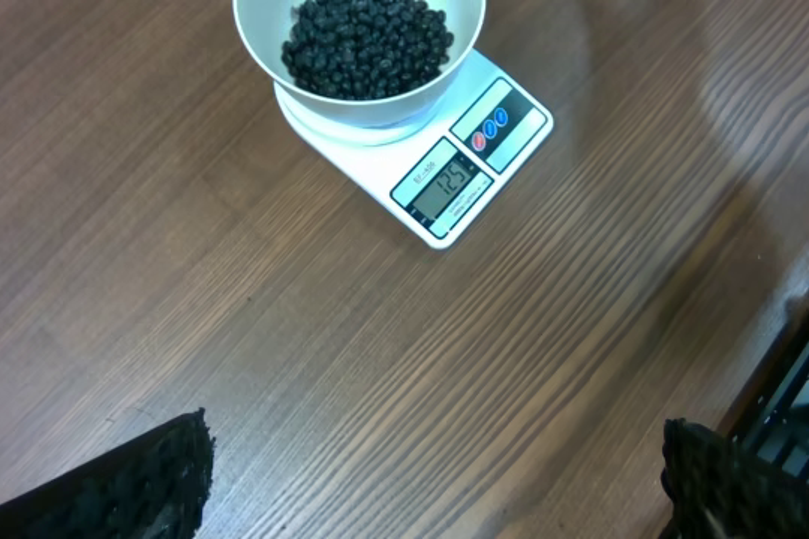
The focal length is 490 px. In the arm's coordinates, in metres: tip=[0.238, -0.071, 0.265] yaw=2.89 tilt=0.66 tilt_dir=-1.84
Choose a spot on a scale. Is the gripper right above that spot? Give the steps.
Scale: pixel (435, 163)
Going straight down, the gripper lands at: (440, 389)
Error right in the picture ≈ -0.006 m
Error up in the picture ≈ 0.175 m
Picture right, in the arm's axes = (cos(yaw), sin(yaw)) = (cos(2.89), sin(2.89)) = (-0.969, 0.249)
Picture up, in the arm's axes = (-sin(yaw), cos(yaw)) = (-0.249, -0.969)
Move = error right × picture right + error up × picture up = -0.006 × (-0.969, 0.249) + 0.175 × (-0.249, -0.969) = (-0.038, -0.171) m
Target = tip + move = (0.238, -0.071) + (-0.038, -0.171) = (0.200, -0.242) m
Distance to move = √((-0.038)² + (-0.171)²) = 0.175 m
Lined up (within 0.02 m)? 0.175 ≥ 0.02, so no
